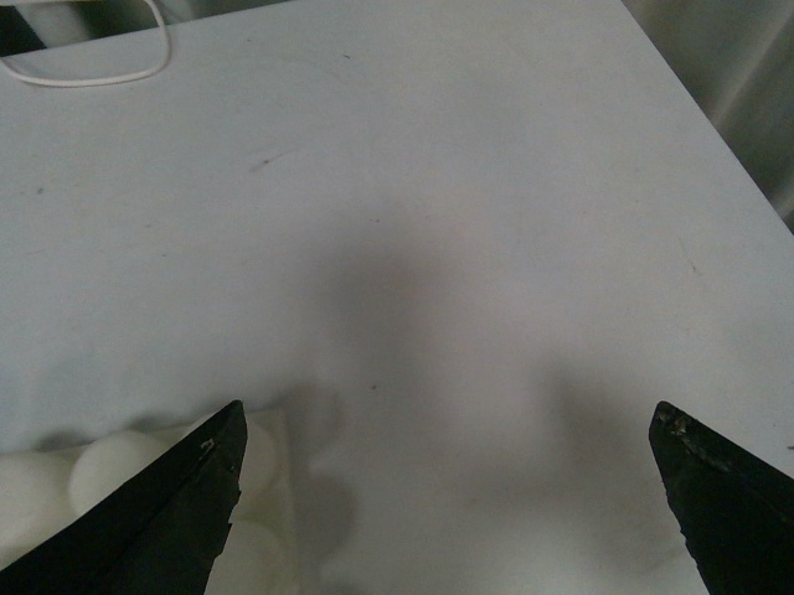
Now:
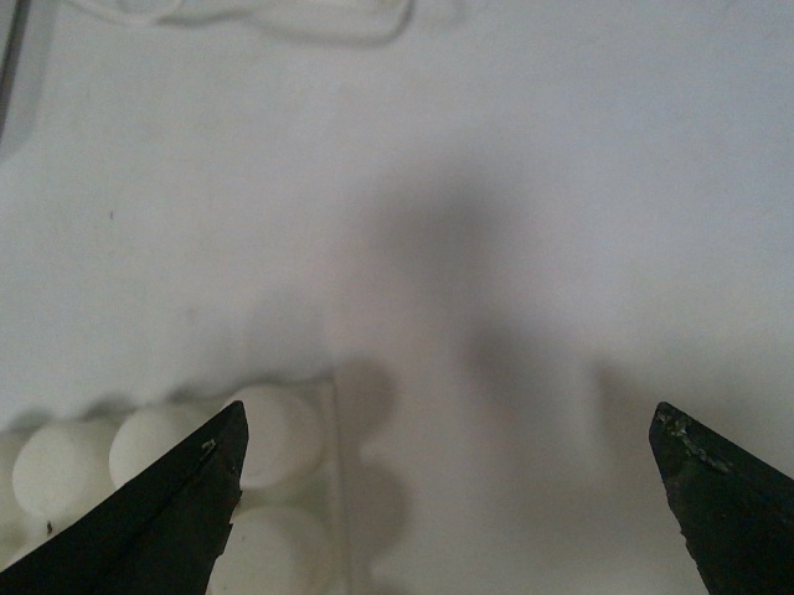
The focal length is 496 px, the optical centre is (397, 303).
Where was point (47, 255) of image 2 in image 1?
out of view
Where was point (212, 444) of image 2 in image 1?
on the gripper
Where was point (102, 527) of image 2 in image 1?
on the gripper
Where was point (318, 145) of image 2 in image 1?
out of view
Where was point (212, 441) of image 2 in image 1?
on the gripper
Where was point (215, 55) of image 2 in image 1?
out of view
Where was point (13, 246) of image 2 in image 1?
out of view
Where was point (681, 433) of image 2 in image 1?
on the gripper
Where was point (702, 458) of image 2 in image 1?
on the gripper
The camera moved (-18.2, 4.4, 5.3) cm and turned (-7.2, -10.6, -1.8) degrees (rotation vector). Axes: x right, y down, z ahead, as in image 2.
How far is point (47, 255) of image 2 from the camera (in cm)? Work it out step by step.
Same point in image 1: out of view, so can't triangulate
Depth ≈ 19.1 cm
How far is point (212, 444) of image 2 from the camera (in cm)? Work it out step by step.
Same point in image 1: it moves with the camera, so can't triangulate
Depth ≈ 8.4 cm
